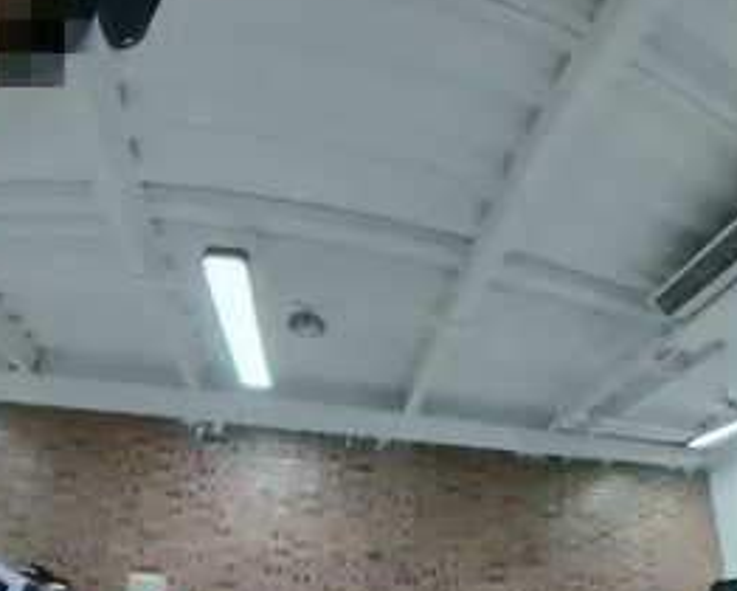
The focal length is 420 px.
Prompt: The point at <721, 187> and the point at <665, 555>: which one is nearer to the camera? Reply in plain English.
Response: The point at <721, 187> is closest.

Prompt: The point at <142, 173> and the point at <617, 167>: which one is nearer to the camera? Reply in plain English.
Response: The point at <617, 167> is closest.

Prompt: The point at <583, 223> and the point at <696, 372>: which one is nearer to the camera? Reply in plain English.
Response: The point at <583, 223> is closest.

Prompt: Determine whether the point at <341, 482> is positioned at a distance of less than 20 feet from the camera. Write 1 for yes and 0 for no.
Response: 1

